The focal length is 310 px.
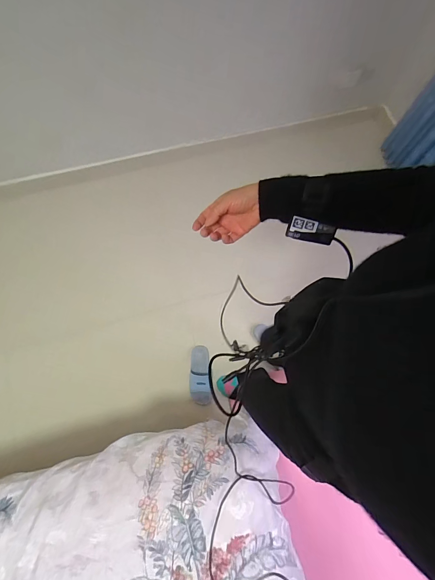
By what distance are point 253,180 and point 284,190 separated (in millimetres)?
1627

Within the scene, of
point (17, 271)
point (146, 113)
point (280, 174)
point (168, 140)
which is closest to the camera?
point (146, 113)

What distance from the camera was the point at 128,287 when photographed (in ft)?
6.980

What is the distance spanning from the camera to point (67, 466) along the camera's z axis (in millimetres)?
814

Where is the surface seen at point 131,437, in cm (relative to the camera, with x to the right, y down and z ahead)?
(-24.4, 41.9, 87.5)

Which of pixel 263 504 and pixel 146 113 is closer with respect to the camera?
pixel 263 504

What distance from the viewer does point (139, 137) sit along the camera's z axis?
59.46 inches

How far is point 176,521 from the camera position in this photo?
722 millimetres

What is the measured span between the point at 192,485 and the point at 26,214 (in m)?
1.636

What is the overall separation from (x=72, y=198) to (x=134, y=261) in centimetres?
56.2

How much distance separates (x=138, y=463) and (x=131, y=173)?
1.437 meters

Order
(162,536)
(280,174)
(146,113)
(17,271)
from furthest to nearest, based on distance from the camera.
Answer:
(280,174) → (17,271) → (146,113) → (162,536)

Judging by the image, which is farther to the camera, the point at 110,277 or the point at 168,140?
the point at 110,277

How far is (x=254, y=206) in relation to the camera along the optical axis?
1.628 feet

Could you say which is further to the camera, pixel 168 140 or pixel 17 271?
pixel 17 271

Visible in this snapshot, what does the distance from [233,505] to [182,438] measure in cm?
20.5

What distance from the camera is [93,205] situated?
1805 millimetres

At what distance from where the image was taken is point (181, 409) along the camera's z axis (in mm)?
1535

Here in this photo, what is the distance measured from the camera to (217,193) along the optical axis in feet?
6.633

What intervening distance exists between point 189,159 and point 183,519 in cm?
161.4

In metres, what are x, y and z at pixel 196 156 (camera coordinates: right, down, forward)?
(-0.119, -0.742, 1.702)

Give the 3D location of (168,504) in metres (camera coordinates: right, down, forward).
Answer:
(-0.115, 0.510, 0.730)

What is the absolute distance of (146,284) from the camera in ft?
6.935
